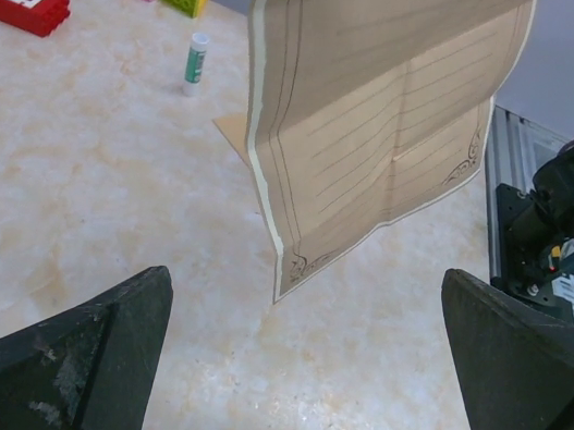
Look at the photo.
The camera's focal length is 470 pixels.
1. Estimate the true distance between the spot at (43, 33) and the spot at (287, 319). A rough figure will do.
They're about 0.47m apart.
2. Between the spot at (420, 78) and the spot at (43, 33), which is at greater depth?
the spot at (43, 33)
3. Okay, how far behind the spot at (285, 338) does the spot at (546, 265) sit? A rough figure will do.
Estimated 0.15m.
